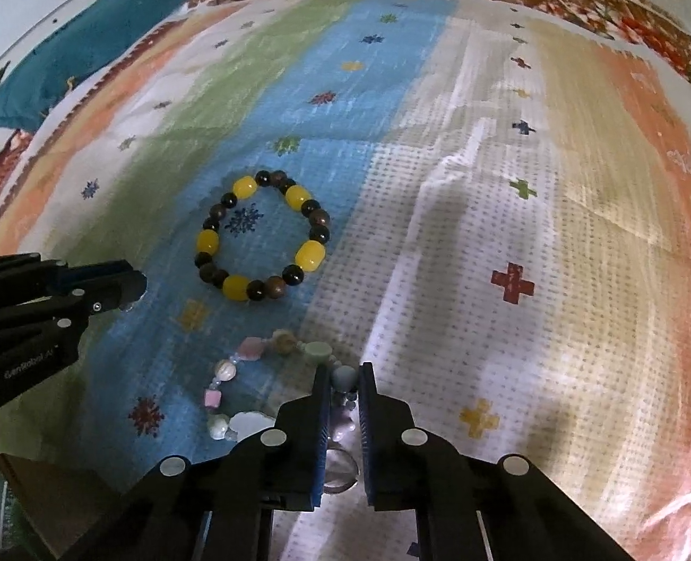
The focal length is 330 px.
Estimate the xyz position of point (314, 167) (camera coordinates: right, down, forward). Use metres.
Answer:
(-0.018, -0.065, 0.180)

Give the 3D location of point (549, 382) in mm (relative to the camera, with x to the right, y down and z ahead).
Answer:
(84, 40, 110)

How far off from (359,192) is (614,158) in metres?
0.183

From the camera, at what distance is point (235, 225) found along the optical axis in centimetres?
17.3

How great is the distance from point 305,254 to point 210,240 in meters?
0.059

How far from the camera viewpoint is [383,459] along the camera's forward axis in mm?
70

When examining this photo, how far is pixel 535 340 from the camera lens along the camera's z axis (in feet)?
0.387

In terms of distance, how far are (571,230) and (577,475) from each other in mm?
117

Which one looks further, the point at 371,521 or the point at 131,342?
the point at 131,342

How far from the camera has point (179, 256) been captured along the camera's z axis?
0.171m

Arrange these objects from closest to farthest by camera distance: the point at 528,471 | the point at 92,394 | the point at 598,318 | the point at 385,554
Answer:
the point at 528,471, the point at 385,554, the point at 598,318, the point at 92,394

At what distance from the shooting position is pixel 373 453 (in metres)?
0.072

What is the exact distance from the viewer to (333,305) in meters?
0.141

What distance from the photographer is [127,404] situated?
0.440ft

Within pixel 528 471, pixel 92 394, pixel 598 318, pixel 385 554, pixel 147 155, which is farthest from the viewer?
pixel 147 155

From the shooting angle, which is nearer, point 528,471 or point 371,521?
point 528,471

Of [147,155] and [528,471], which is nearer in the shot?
[528,471]

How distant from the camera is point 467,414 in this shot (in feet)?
0.366

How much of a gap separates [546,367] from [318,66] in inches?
10.91

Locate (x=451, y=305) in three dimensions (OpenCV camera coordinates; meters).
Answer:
(0.044, 0.010, 0.131)

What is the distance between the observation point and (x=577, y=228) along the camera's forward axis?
0.137 meters

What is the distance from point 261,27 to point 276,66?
0.142 metres

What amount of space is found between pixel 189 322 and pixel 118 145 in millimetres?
233
